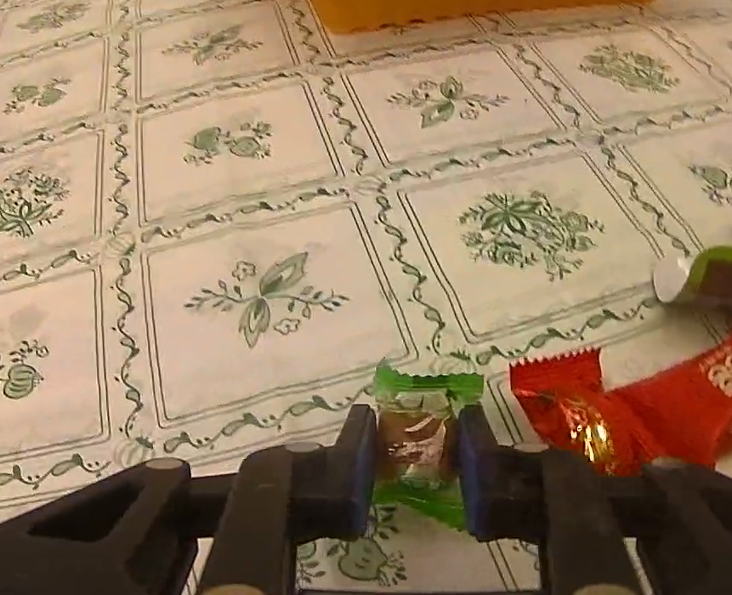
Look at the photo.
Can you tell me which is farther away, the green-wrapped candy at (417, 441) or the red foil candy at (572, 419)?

The red foil candy is deeper.

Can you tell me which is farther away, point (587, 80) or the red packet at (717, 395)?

Point (587, 80) is deeper.

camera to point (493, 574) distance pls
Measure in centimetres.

Around 15.8 centimetres.

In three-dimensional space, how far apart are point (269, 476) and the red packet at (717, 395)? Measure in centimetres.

I get 12.9 centimetres.

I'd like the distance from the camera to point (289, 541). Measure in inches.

3.0 inches.

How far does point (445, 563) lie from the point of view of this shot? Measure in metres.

Looks like 0.161 metres.

